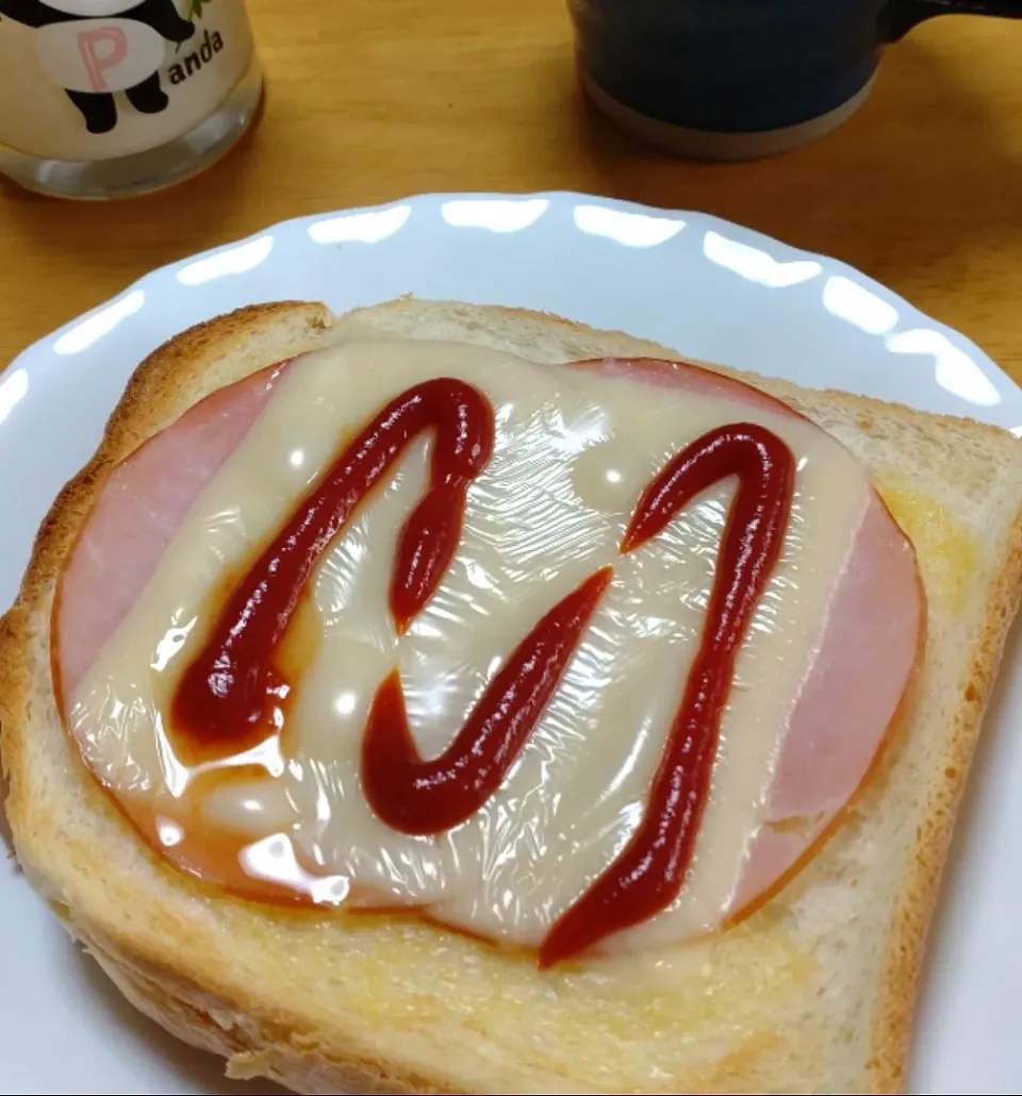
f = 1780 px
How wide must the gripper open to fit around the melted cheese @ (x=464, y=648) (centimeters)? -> Somewhere near 8.4 centimeters.
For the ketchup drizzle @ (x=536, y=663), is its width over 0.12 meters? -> No
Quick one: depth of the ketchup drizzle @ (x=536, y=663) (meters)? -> I'd estimate 0.240 meters.
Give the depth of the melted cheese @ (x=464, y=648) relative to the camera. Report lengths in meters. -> I'd say 0.244 meters.
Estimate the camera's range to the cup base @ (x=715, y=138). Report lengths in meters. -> It's about 0.339 meters away.
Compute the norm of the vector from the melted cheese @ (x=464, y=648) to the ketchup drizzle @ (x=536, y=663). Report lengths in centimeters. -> Straight line: 1.1 centimeters.
